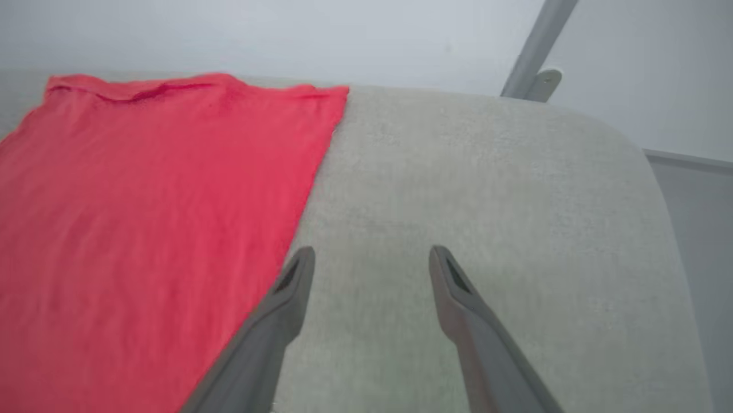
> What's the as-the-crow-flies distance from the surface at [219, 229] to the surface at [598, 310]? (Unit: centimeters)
30.1
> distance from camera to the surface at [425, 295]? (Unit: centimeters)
20.9
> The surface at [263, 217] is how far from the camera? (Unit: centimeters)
23.7
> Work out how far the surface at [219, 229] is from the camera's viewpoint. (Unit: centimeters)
23.3
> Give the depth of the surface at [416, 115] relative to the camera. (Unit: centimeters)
28.4
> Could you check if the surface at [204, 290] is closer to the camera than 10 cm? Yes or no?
No.
